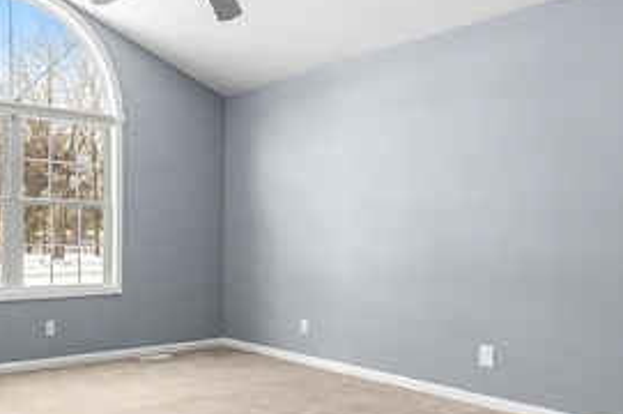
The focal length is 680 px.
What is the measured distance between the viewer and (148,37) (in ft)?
18.8

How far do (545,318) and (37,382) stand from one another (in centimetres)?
339

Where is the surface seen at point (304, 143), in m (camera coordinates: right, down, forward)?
(-0.10, -0.52, 5.84)

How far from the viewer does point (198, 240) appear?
6310 mm

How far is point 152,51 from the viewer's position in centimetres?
598

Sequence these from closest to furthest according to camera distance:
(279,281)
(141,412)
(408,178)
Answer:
(141,412)
(408,178)
(279,281)

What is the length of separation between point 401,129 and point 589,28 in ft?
4.42

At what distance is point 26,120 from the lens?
5275 mm

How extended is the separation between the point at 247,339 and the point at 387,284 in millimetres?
1720

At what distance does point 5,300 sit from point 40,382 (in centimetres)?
77

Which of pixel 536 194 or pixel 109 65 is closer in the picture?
pixel 536 194

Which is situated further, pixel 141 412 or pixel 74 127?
pixel 74 127

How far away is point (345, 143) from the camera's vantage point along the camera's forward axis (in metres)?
5.53

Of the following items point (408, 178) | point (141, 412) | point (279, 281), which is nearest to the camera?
point (141, 412)

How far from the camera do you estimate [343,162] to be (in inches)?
218

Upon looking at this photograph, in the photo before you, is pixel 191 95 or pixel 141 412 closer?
pixel 141 412

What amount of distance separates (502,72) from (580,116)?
578 millimetres

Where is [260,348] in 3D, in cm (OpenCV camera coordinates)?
(-49, 129, 617)

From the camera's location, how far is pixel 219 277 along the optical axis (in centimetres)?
649

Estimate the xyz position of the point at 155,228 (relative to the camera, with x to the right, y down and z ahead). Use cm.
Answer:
(-141, 20, 596)

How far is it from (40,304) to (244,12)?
2760mm

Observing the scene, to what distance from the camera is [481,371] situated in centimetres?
467

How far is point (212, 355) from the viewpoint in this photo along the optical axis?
5928mm
